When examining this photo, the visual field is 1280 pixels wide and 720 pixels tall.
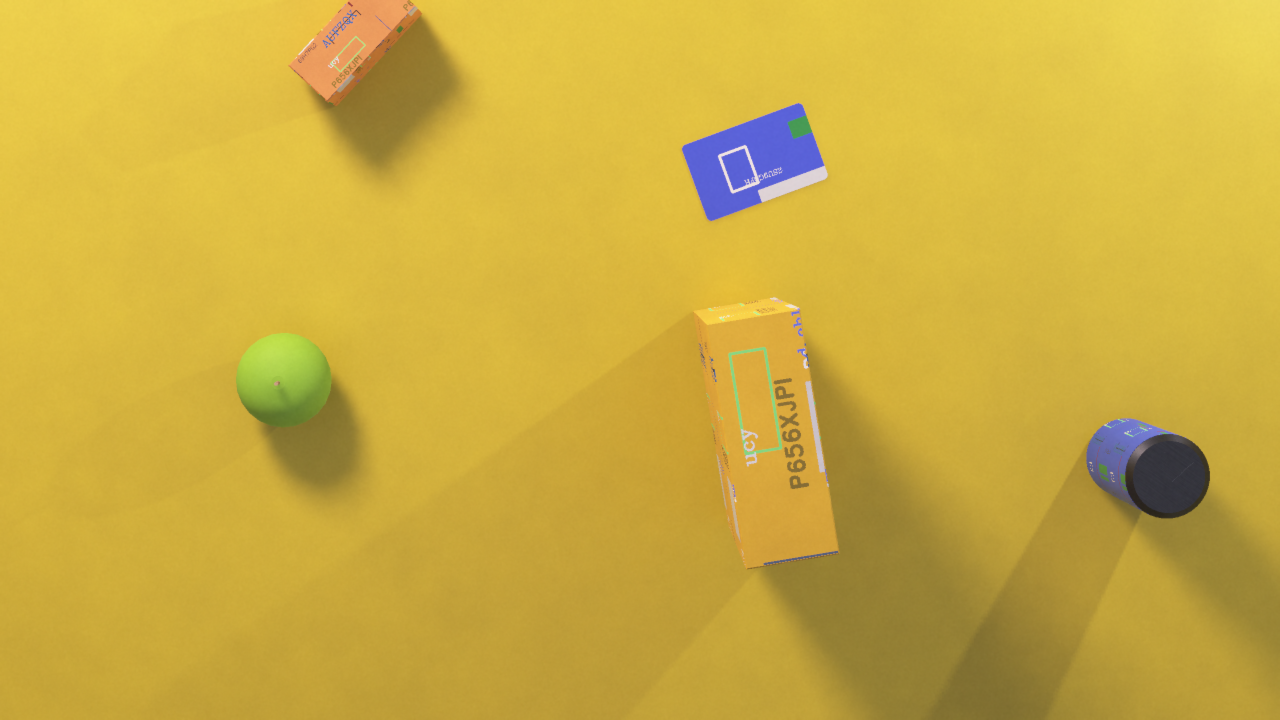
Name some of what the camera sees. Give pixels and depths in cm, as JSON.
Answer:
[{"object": "box", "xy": [766, 432], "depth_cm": 144.4}]

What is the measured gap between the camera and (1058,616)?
1674 mm

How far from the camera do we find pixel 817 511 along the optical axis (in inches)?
56.95

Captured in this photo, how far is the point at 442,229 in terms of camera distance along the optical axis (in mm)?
1654

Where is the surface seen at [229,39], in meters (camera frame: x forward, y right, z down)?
(1.646, -0.273, -0.213)

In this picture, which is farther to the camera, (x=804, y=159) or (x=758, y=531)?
(x=804, y=159)

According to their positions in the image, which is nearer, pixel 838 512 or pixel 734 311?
pixel 734 311

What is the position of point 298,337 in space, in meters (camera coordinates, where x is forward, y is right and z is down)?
(1.622, -0.224, -0.015)

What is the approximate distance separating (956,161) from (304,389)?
459mm

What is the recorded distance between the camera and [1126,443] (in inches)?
61.72

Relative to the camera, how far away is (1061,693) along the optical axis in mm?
1677

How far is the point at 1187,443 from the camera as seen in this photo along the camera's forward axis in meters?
1.535

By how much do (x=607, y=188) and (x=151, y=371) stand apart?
32.9 cm

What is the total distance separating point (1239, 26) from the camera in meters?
1.654

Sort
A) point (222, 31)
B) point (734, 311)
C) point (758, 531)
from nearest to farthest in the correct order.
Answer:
point (758, 531)
point (734, 311)
point (222, 31)

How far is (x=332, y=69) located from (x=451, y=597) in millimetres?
363

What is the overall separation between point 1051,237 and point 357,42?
1.573 ft

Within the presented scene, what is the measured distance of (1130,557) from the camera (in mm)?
1672
